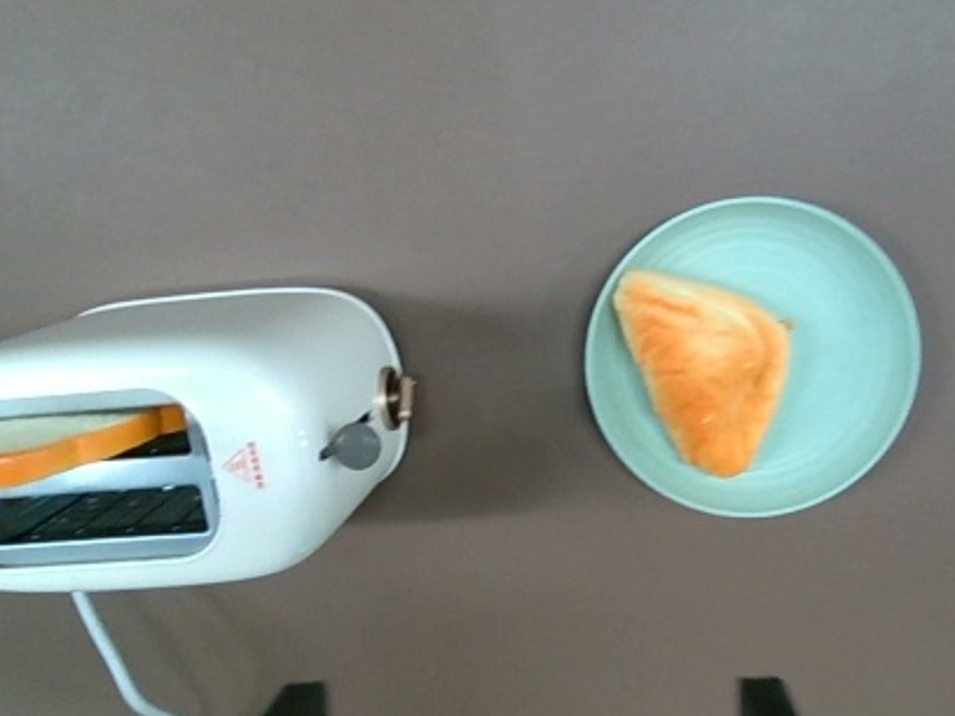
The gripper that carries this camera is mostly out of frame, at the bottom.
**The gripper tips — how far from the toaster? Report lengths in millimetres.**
Close to 318 mm.

